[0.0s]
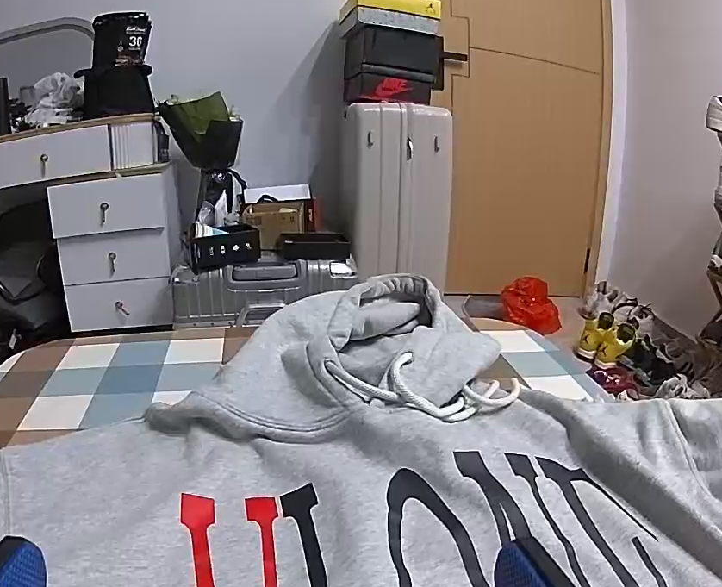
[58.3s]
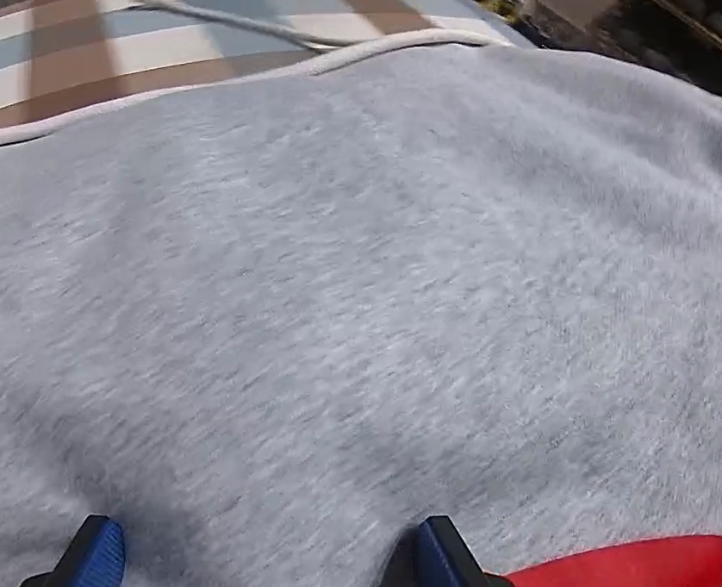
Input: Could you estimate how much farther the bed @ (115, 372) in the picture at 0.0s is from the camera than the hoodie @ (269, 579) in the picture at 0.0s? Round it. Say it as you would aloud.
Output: Twenty-five centimetres
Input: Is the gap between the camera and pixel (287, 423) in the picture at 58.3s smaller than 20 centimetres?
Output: Yes
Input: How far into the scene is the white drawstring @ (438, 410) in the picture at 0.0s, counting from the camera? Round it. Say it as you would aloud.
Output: Forty-one centimetres
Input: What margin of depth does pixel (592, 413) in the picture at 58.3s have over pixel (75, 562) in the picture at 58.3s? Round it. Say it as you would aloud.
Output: Six centimetres
